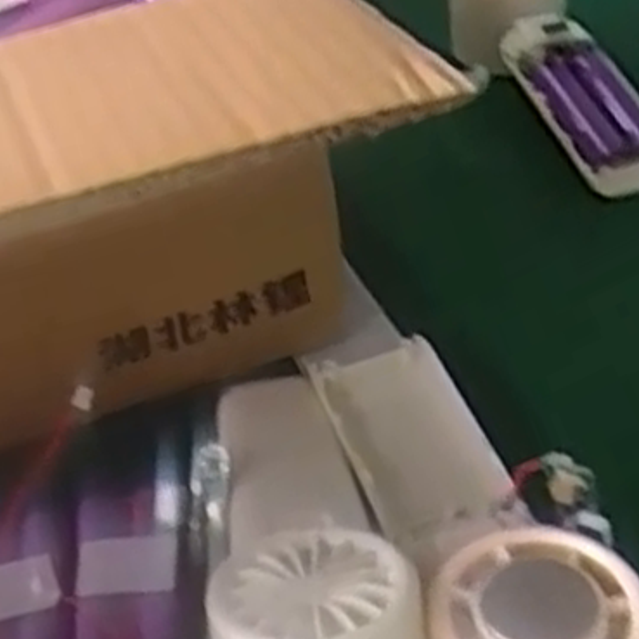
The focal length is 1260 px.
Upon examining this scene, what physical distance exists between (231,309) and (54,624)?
0.128 m

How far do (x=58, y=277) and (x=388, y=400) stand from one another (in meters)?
0.124

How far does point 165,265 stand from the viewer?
41.8 cm

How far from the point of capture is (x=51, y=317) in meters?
0.408

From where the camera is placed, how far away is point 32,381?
0.430 meters

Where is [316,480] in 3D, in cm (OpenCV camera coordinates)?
(-0.1, 5.1, 40.3)

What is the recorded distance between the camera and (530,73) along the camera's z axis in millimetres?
588

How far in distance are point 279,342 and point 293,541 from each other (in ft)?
0.427

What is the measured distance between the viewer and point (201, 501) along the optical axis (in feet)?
1.322

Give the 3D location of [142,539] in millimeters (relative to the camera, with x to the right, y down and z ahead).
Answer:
(-56, 69, 397)

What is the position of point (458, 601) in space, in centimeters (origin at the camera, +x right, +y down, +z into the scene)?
(3.6, 7.4, 34.0)

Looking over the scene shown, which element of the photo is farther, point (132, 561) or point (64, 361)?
point (64, 361)

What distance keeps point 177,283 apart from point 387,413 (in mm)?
86

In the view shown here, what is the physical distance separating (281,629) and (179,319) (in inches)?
5.97

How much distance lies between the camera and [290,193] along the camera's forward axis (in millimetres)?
420

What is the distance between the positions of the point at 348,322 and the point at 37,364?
124 mm

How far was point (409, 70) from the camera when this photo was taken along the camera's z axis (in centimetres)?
30.5

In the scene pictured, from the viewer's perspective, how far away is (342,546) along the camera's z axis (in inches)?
13.58

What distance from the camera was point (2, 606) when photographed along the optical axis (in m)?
0.383
